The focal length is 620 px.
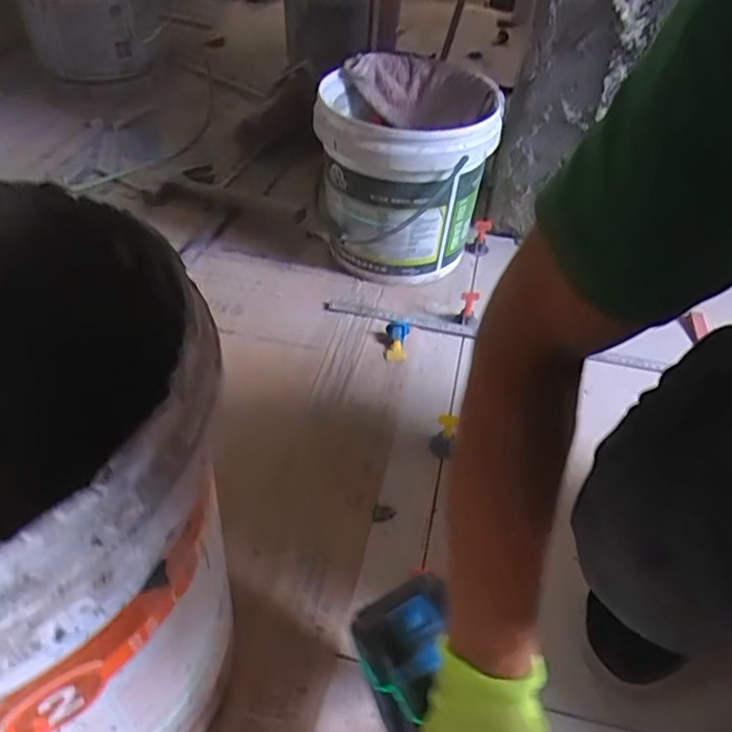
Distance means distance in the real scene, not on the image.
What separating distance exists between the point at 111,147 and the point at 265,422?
2.240 feet

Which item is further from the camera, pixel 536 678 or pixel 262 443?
pixel 262 443

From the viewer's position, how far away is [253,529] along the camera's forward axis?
2.030ft

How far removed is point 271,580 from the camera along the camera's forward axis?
1.921ft

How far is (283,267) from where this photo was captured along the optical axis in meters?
0.924

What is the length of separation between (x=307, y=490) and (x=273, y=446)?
6.5 cm

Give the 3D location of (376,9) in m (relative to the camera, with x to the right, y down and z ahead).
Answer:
(0.021, -0.734, 1.287)

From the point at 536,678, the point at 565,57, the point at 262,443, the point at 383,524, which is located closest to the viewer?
the point at 536,678

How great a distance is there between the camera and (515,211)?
0.970m

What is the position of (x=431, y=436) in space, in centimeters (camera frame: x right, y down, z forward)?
(7.5, 8.2, 72.4)

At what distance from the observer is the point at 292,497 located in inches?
26.27

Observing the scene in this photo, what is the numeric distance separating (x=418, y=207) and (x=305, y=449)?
334 mm

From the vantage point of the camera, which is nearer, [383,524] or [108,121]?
[383,524]

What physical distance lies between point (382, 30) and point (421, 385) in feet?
3.140

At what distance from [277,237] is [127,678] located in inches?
28.51

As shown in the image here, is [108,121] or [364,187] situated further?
[108,121]

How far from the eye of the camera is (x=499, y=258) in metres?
0.979

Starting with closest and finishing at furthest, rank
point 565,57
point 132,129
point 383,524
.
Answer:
point 383,524 < point 565,57 < point 132,129

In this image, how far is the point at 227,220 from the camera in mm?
994

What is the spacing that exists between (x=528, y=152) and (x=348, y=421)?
1.551 feet

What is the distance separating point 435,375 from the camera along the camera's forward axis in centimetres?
79.9

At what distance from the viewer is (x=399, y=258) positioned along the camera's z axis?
0.861 m

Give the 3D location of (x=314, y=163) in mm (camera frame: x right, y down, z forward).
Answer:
(-90, -352, 1085)
